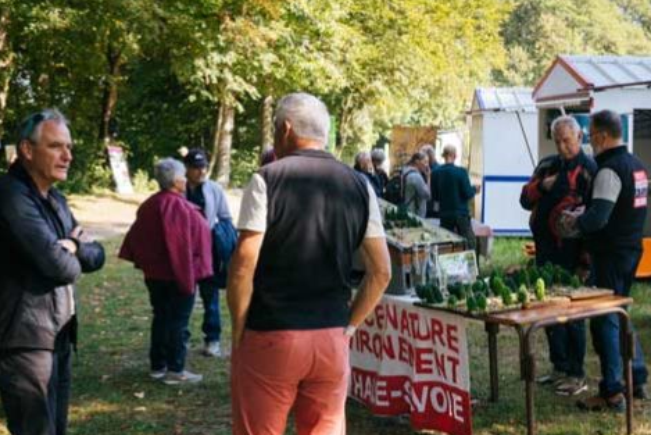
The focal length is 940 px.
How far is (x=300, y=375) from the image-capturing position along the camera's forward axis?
3.63 meters

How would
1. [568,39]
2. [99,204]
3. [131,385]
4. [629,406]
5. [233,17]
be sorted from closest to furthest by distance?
[629,406], [131,385], [233,17], [99,204], [568,39]

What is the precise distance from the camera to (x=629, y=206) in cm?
619

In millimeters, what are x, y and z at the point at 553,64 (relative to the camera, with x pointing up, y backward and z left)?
(2553, -15323, -3783)

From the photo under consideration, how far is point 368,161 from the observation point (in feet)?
38.9

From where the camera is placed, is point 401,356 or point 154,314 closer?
point 401,356

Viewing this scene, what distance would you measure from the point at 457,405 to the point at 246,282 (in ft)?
8.16

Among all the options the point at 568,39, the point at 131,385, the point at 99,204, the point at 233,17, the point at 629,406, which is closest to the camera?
the point at 629,406

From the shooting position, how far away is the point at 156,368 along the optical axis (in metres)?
8.07

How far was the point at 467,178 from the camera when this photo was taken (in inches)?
431

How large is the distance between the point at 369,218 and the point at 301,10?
1988 centimetres

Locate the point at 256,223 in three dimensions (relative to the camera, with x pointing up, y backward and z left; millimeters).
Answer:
(-21, -3582, 249)

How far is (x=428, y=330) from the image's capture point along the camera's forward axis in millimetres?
5821

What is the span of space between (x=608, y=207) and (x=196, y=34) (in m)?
16.0

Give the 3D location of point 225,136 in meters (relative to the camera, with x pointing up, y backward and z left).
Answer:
(2.52, -30.41, 3.05)

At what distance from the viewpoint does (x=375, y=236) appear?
3.87m

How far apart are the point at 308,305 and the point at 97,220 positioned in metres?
21.1

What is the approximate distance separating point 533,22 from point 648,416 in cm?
6386

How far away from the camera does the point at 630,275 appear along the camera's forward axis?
20.7 ft

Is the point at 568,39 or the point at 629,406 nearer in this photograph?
the point at 629,406

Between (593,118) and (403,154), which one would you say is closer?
(593,118)

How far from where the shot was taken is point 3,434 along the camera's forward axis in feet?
21.3

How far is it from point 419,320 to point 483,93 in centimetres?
1286
